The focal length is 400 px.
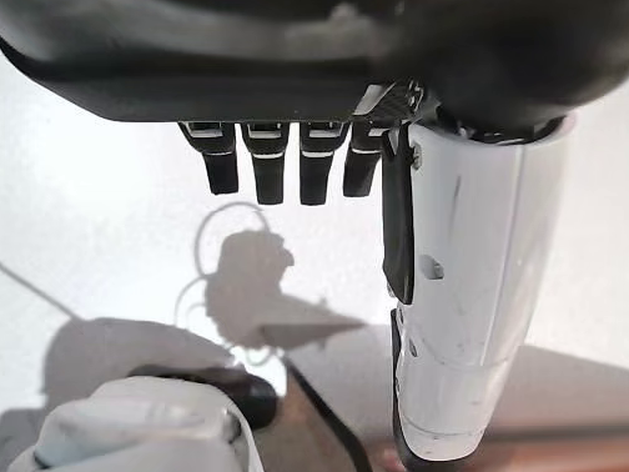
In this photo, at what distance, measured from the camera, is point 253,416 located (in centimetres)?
48.8

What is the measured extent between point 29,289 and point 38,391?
0.389 feet

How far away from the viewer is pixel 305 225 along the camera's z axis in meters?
0.555

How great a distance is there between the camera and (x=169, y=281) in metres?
0.504

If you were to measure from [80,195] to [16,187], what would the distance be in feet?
0.246

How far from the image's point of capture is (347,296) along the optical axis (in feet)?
1.805

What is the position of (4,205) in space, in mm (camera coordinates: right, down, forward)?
(-382, -38, 479)

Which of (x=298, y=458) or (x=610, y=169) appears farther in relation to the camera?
(x=610, y=169)

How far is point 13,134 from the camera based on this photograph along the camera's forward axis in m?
0.493

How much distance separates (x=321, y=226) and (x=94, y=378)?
13.20 inches

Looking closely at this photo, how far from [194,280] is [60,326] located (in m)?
0.162

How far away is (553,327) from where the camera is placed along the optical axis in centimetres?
60.9

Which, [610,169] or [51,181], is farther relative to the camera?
[610,169]

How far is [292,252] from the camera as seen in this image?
1.786ft

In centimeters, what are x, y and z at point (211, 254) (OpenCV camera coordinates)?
(-13.6, 2.3, 52.1)

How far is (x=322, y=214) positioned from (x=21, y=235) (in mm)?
379

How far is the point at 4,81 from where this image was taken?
0.500 m

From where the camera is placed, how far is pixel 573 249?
0.641m

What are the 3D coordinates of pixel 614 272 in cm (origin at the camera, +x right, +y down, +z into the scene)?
(46.1, 5.6, 64.8)

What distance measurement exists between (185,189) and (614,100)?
71.7 cm

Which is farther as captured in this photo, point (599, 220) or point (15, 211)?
point (599, 220)
